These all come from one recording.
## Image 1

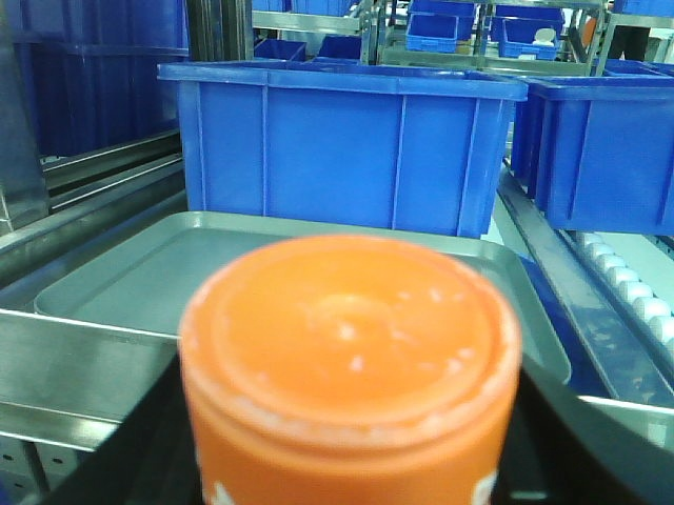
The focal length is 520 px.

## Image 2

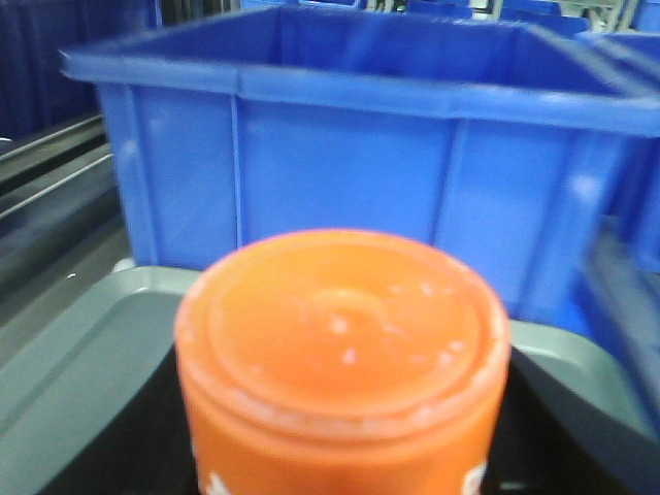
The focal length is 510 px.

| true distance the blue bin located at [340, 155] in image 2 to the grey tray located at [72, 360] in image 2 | 8in. |
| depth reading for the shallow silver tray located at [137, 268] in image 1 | 18in. |
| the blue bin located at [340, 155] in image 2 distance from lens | 13in. |
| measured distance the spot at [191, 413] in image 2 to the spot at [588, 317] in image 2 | 15in. |
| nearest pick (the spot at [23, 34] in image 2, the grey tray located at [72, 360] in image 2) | The grey tray located at [72, 360] in image 2. |
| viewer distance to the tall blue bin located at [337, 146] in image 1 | 21in. |
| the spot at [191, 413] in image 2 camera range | 3in. |
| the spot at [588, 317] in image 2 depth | 15in. |
